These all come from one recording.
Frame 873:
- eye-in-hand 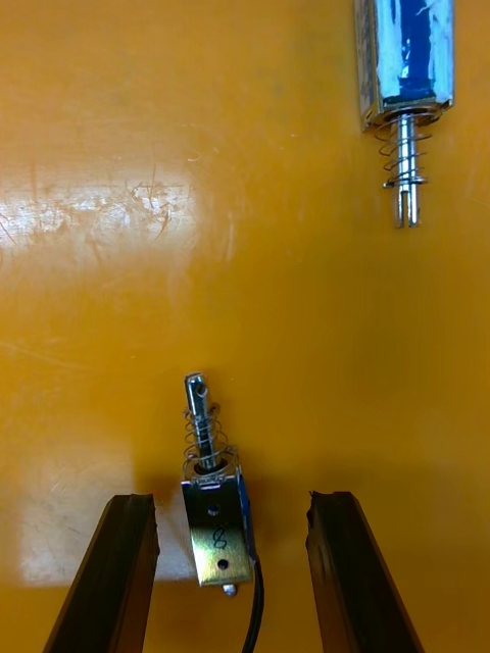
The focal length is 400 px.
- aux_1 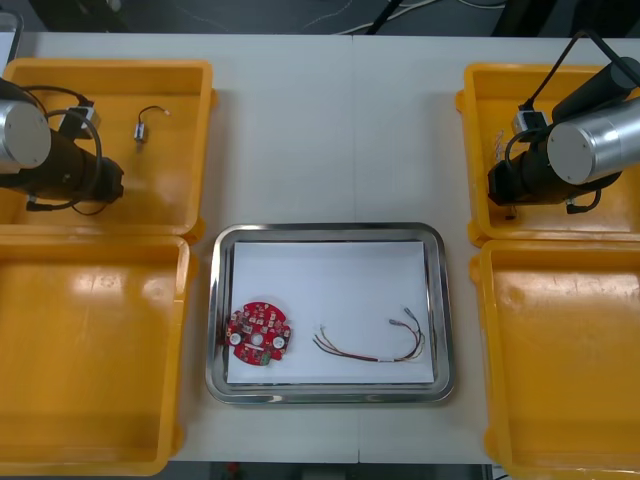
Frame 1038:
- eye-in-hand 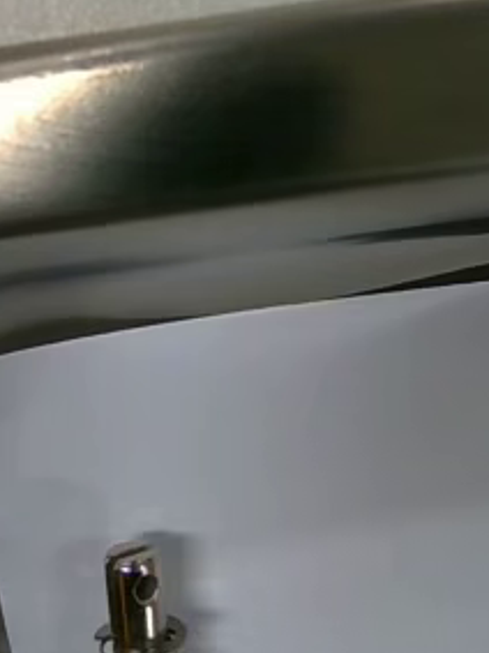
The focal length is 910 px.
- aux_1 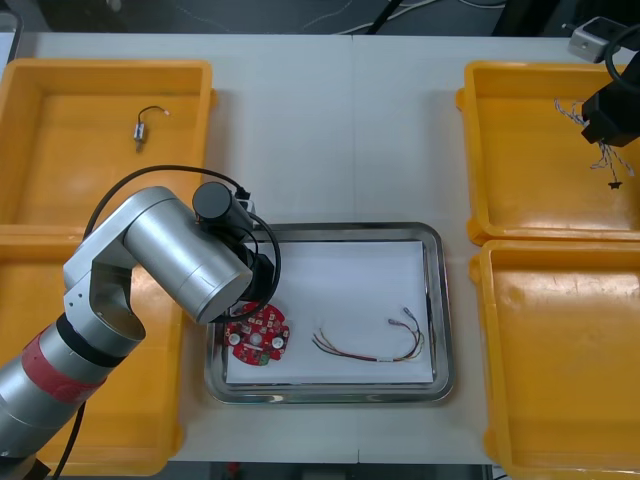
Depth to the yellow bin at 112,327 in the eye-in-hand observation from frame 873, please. 0.101 metres
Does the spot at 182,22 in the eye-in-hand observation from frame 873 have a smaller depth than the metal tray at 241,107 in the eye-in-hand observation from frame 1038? no
